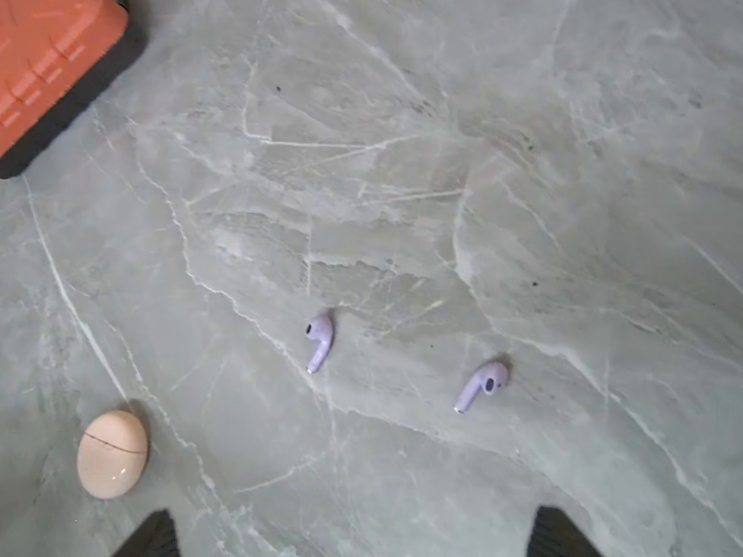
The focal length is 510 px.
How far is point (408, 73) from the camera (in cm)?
33.8
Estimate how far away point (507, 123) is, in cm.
30.1
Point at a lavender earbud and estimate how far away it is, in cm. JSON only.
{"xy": [491, 375], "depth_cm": 25.6}
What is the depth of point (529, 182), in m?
0.29
